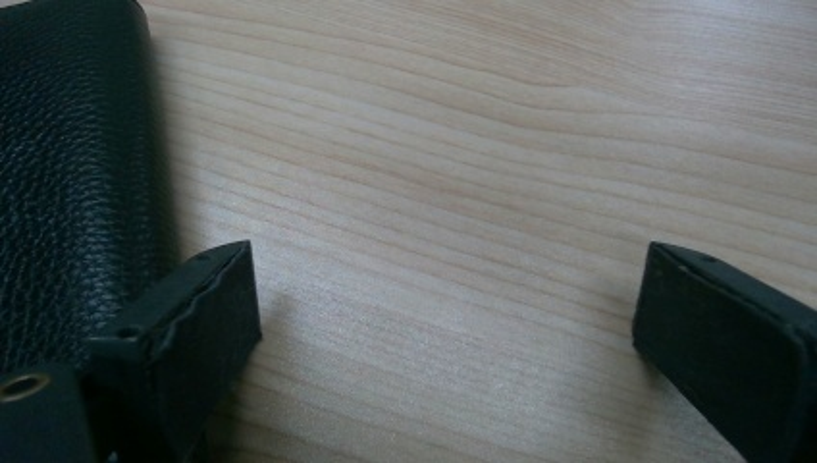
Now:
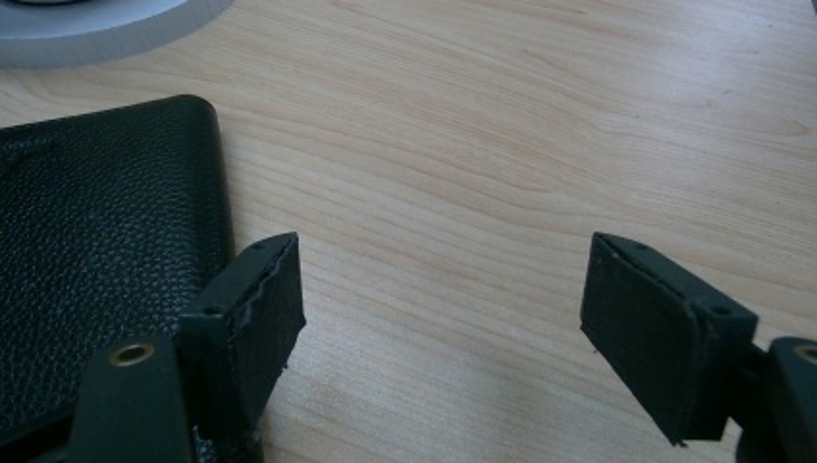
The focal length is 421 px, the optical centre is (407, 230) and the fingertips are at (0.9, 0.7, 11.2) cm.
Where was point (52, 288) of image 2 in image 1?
out of view
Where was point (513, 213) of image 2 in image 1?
[523, 114]
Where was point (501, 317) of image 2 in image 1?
[510, 242]
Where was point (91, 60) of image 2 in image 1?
out of view
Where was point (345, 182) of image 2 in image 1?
[311, 89]
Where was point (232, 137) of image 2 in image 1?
[169, 44]
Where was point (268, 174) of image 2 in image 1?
[215, 85]
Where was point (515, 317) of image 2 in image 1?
[528, 242]
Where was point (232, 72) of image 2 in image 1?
out of view
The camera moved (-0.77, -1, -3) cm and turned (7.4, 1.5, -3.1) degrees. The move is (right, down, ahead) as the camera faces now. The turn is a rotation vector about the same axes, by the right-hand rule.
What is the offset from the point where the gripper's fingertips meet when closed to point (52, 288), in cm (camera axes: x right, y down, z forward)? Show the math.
Match in image 1: out of view, so can't triangulate
Estimated depth ≈ 11.9 cm
Right of the camera ≈ -10.2 cm
Down from the camera ≈ 1.6 cm
From the fingertips = (right, down, depth) − fingertips = (-10.2, 1.6, 11.9) − (0.9, 0.7, 11.2) = (-11.1, 0.9, 0.7) cm
If I closed now, would that point be between the fingertips? no
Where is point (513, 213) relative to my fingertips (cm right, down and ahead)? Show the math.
Match in image 1: (523, 114)
Lens distortion: small
Corrected for the turn = (523, 114) rotated by (-7.4, -1.5, 3.1) degrees = (513, 177)
Parallax in y = 177 − 213 = -36 px
Pixels from centre = 177 − 230 = -53 px
Depth = (focal length × move down − pixels from centre × move ahead) ÷ parallax = (421 × (-1) − (-53) × (-3)) ÷ (-36) = (-421 − 159) ÷ (-36) = -580 ÷ (-36) = 16.1 cm
Right of the camera = (x − centre x) × depth ÷ focal length = (513 − 407) × 16.1 ÷ 421 = 4.1 cm
Down from the camera = (y − centre y) × depth ÷ focal length = (213 − 230) × 16.1 ÷ 421 = -0.7 cm
From the fingertips = (right, down, depth) − fingertips = (4.1, -0.7, 16.1) − (0.9, 0.7, 11.2) = (3.2, -1.4, 4.9) cm
If I closed now, would that point be between the fingertips? no
